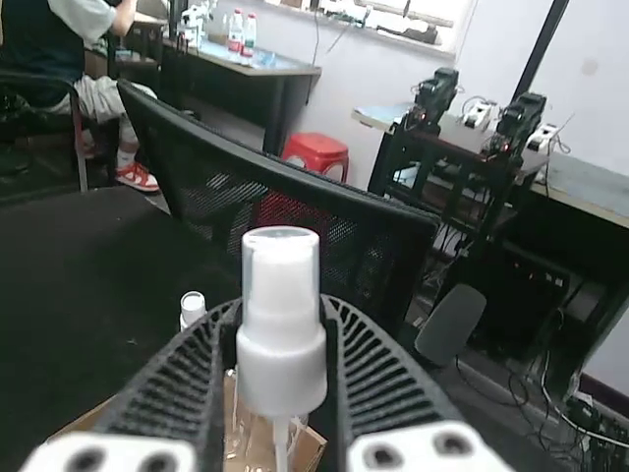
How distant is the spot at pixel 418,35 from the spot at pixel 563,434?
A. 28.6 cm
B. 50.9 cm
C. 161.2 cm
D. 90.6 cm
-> C
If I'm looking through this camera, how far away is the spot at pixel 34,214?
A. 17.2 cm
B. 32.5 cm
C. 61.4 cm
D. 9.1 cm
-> C
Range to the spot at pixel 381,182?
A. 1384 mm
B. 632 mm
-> A
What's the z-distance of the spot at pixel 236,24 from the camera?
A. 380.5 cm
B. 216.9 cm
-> B
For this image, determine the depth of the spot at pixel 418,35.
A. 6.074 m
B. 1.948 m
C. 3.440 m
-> B
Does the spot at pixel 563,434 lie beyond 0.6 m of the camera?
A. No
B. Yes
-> B
